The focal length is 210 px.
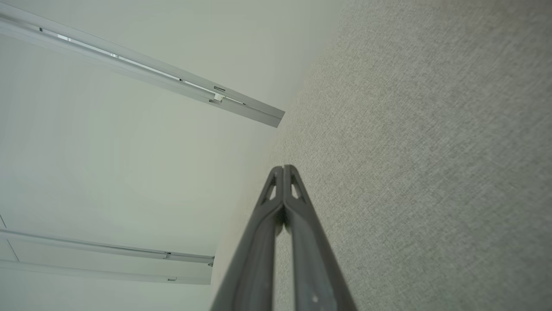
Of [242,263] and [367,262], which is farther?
[367,262]

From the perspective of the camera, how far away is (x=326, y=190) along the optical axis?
220 mm

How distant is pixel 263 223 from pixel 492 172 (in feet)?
0.409

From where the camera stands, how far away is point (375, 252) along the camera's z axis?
155 millimetres

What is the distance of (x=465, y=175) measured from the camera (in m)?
0.118

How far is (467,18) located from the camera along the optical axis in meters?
0.139

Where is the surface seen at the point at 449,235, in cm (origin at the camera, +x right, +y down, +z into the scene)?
(9.8, 4.6, 11.7)

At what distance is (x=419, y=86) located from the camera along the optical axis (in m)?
0.159

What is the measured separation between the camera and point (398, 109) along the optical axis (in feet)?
0.557

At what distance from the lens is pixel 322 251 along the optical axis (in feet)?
0.200

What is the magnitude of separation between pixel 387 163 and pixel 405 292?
87 mm

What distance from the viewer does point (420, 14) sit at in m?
0.176

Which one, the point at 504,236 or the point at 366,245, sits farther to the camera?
the point at 366,245

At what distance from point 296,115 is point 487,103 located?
0.260 meters

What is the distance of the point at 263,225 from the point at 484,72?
0.156m

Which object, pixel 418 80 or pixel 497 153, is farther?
pixel 418 80

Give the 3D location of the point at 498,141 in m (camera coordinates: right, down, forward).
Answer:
(0.118, -0.007, 0.109)

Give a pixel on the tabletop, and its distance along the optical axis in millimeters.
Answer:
(431, 151), 138 millimeters
